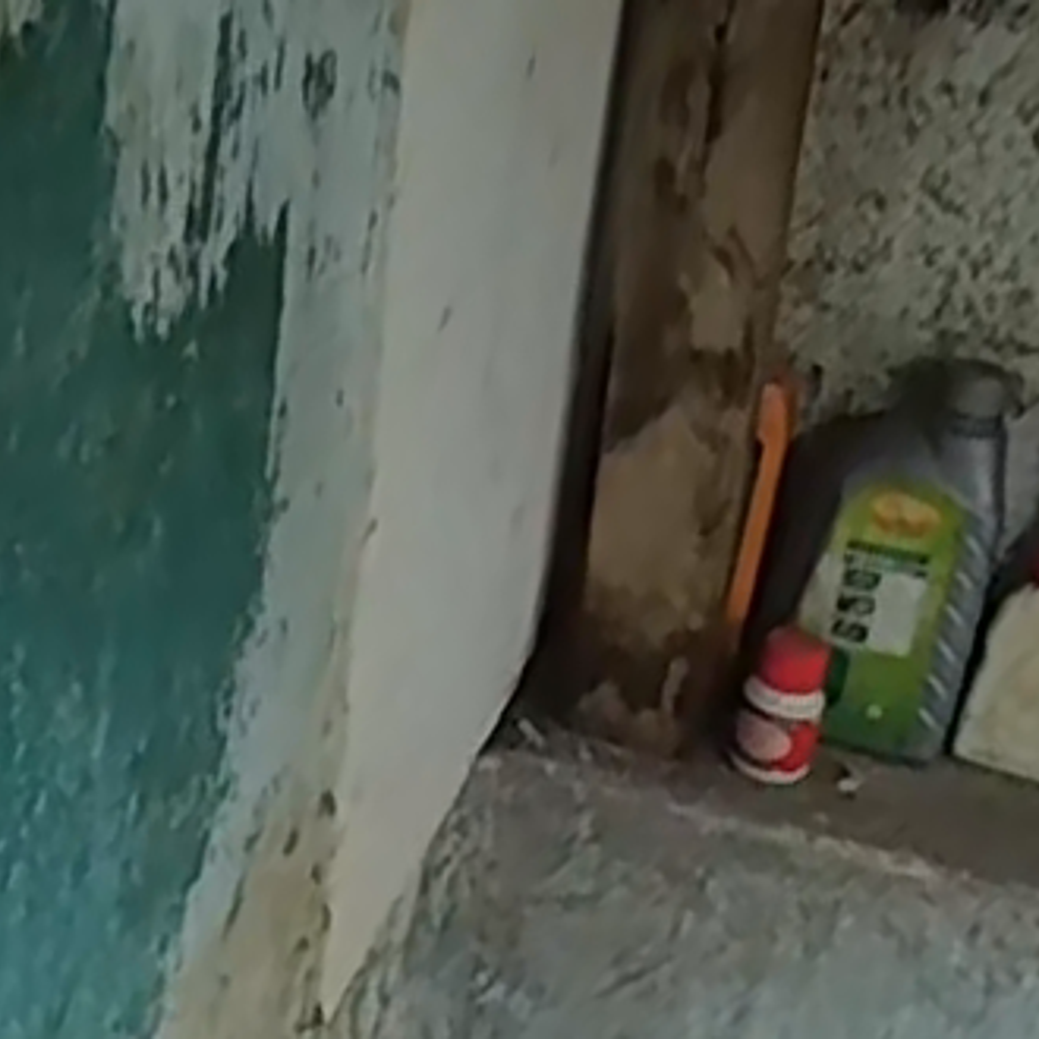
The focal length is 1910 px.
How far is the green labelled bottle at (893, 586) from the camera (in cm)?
96.2
